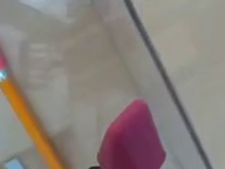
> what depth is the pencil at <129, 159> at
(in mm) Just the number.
79
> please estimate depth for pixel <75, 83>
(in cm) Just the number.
23.0
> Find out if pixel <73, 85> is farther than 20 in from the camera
no
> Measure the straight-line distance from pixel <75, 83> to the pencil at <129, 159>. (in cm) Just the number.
15.4
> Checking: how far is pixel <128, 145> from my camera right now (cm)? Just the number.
7.8
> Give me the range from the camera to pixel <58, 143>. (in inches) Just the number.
9.3
